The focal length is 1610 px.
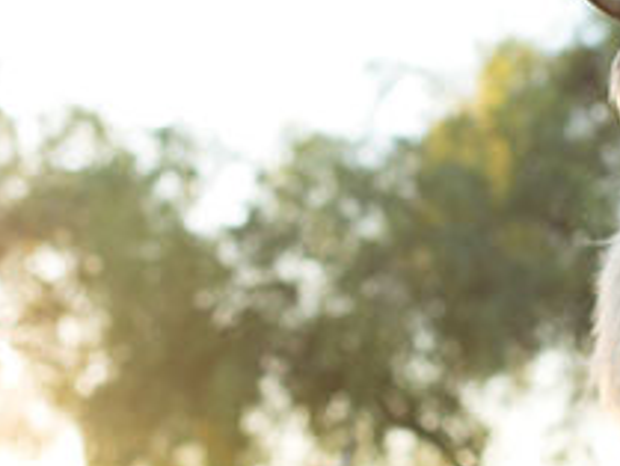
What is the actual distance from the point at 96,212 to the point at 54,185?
9.41ft

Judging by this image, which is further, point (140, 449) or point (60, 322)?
point (60, 322)

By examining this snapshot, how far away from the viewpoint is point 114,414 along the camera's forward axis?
727 inches

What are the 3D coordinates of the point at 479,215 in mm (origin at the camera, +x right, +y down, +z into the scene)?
(1791, -189, 17019)

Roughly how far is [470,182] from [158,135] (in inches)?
215

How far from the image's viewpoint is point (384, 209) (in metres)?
17.5

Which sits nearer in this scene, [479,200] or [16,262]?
[479,200]

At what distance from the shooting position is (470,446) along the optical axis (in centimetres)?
1749

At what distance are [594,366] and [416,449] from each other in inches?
472

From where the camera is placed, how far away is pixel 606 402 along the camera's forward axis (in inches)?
242

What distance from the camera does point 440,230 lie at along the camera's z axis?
16.8 metres

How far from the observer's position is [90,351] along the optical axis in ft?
66.0

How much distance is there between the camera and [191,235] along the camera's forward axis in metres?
19.4

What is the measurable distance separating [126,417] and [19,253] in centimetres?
574

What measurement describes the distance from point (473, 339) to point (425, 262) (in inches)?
37.9

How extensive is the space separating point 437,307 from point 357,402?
1378 millimetres

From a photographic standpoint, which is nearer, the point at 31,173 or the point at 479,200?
the point at 479,200

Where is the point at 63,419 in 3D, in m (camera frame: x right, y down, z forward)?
(-3.18, 2.44, 21.47)

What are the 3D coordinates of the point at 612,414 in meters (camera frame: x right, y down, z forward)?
(1.17, 0.70, 6.14)

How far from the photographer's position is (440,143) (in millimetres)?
17977

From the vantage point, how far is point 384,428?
1806 centimetres
